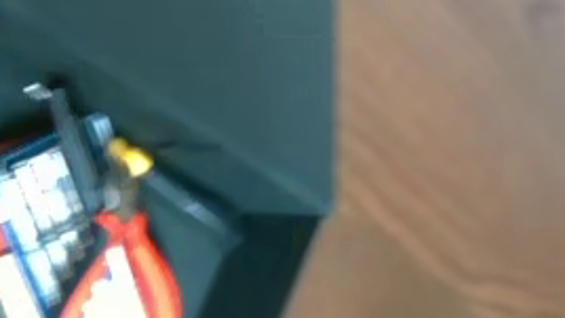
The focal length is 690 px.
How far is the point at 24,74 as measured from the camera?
322 mm

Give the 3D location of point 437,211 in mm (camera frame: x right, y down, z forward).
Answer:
(120, 43, 548)

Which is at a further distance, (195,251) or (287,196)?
(195,251)

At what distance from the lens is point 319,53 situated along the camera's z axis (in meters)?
0.427

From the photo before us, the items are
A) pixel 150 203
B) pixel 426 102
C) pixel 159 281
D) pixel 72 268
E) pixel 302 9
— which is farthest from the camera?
pixel 426 102

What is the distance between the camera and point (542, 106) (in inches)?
25.22

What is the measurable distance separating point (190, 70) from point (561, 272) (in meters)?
0.475

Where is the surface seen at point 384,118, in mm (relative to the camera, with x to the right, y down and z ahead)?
(73, -28, 512)

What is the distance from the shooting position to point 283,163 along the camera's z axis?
0.351m

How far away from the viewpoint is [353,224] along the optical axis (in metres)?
0.490

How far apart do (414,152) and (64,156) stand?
29.2 centimetres

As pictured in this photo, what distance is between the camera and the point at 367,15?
0.503m

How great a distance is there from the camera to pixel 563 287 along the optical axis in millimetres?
661

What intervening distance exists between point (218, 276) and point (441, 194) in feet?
0.731

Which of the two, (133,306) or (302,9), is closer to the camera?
(133,306)

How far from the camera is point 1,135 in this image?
1.104ft

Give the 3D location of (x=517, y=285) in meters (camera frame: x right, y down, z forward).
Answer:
(0.207, 0.113, 0.615)

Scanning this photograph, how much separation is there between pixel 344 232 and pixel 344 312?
57mm

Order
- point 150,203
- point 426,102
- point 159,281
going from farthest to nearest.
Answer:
point 426,102, point 150,203, point 159,281

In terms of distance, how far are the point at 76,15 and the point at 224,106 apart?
83 mm

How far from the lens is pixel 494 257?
0.593 metres

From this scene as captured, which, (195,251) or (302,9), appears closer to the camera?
(195,251)

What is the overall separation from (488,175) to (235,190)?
28.9 cm
